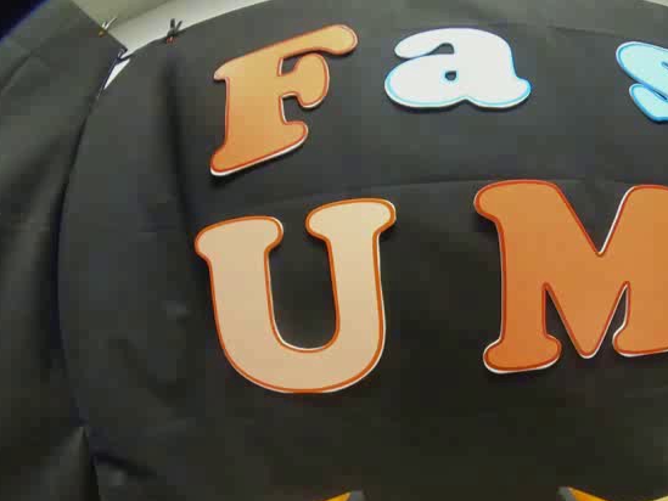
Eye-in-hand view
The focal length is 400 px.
Question: Please estimate how far the spot at pixel (157, 420) lies from the spot at pixel (383, 203).
1: 21.8 in
2: 119.3 in
3: 67.7 in
4: 38.5 in
Answer: 1

Question: I want to know how far the spot at pixel (336, 198) is from the camera.
1: 10.5 in
2: 33.3 in
3: 15.5 in
4: 22.7 in
Answer: 4

Question: How far do you reckon the spot at pixel (514, 142) is from the spot at pixel (138, 383)?
1: 53.0 in
2: 170.2 in
3: 94.9 in
4: 29.5 in
Answer: 4

